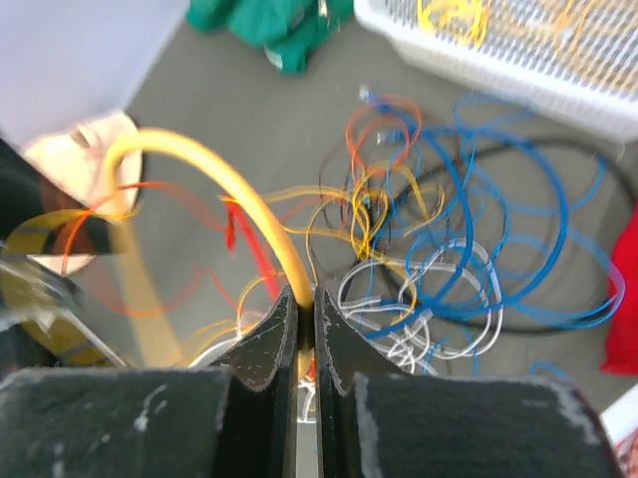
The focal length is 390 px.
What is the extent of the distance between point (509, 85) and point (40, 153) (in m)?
0.659

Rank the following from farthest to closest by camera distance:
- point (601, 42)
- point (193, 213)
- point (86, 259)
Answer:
point (86, 259) > point (193, 213) > point (601, 42)

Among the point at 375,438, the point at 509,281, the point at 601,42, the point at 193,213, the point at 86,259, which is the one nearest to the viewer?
the point at 375,438

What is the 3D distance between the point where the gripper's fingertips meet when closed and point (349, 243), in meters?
0.312

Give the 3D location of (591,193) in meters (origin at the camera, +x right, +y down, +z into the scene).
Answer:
(0.274, -0.049, 0.387)

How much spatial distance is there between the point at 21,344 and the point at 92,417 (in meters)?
0.509

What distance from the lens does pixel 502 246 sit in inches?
15.82

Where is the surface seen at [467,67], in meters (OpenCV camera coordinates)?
(0.153, -0.181, 0.401)

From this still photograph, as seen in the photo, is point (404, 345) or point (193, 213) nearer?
point (404, 345)

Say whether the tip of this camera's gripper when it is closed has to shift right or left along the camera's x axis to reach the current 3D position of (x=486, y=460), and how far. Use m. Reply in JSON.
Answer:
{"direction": "right", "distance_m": 0.016}

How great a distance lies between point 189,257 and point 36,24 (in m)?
0.416

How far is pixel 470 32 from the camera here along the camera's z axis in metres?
0.462

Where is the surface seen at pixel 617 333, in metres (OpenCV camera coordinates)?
(0.258, 0.078, 0.333)

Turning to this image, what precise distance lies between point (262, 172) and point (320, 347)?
457mm

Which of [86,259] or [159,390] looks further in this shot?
[86,259]

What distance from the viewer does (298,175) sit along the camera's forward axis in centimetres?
50.6

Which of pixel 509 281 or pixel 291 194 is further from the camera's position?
pixel 291 194

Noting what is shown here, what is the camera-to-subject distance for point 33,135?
24.64 inches

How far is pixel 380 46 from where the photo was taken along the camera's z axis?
0.517 meters

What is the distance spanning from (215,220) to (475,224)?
0.328 meters

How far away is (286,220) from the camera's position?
49.4cm

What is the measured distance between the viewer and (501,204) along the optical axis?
16.24 inches

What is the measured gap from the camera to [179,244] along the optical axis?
541 mm

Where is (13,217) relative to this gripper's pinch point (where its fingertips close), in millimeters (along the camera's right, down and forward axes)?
(-164, -34, 63)

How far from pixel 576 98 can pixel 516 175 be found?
0.108 meters

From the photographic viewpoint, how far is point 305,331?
9.9 cm

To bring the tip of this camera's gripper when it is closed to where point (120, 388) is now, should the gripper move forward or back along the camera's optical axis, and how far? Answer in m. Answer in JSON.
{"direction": "back", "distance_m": 0.116}
